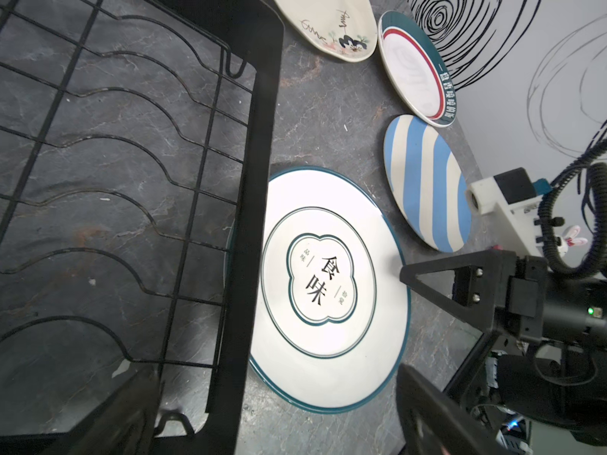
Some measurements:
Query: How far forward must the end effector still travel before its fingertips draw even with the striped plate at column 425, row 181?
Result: About 0.312 meters.
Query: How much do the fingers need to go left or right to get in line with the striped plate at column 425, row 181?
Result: Right: 0.227 meters.
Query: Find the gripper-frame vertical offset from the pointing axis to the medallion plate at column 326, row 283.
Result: Down: 0.066 meters.
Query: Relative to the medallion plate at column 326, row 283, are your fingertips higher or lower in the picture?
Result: Lower.
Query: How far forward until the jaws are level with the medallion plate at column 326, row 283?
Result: About 0.138 meters.
